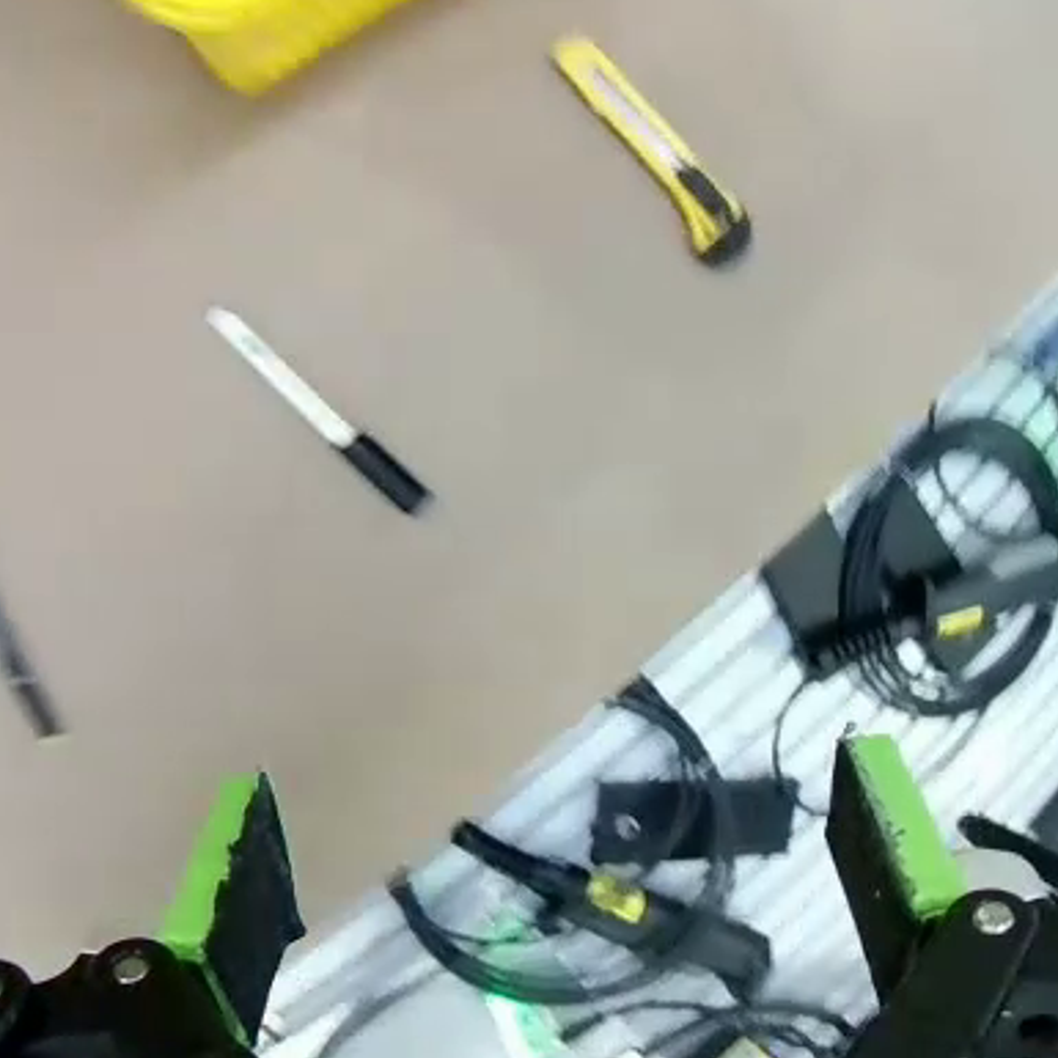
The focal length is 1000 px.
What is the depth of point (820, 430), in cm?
52.1
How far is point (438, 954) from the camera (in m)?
0.613
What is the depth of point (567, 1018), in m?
0.611
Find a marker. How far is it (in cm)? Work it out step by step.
Pixel: (358, 449)
Opposite edges: (211, 308), (422, 508)
Size in pixels = √((422 − 211)² + (508 − 308)²) = 291 px
Actual size ≈ 13.9 cm
Distance from the camera = focal length × actual size ÷ size in pixels = 1000 × 13.9 ÷ 291 = 47.8 cm
